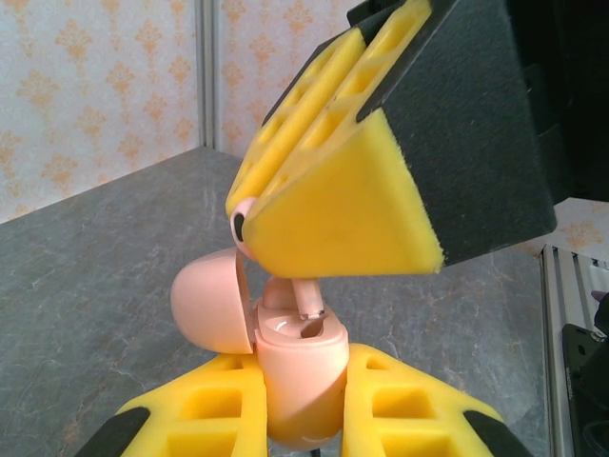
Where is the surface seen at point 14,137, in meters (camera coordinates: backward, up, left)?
(-0.530, 0.131, 0.408)

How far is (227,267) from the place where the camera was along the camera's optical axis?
0.076 m

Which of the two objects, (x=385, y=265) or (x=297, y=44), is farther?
(x=297, y=44)

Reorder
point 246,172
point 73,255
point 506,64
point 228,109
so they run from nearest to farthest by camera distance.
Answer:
point 506,64 → point 246,172 → point 73,255 → point 228,109

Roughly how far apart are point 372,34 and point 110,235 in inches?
20.46

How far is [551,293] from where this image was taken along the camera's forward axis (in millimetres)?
528

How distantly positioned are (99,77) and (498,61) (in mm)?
695

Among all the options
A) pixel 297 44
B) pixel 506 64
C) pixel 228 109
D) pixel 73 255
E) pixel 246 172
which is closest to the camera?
pixel 506 64

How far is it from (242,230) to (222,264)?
0.010 metres

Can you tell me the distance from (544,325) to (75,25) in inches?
30.75

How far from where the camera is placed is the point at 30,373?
341 millimetres

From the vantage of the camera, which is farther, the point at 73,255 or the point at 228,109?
the point at 228,109

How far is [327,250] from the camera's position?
0.251ft

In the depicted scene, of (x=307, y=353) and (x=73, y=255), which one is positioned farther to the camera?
(x=73, y=255)

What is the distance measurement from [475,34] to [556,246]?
71.3cm

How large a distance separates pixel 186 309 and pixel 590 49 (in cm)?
9.9

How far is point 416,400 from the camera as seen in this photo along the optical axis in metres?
0.067

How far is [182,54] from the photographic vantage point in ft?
2.454

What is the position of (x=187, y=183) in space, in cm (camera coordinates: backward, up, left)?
(-68.9, 8.5, 20.6)

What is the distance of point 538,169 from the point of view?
7.4 cm

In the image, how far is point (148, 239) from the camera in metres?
0.531

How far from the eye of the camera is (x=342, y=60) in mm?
100

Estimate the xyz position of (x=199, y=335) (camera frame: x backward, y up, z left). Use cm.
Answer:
(-7.7, -2.2, 2.1)
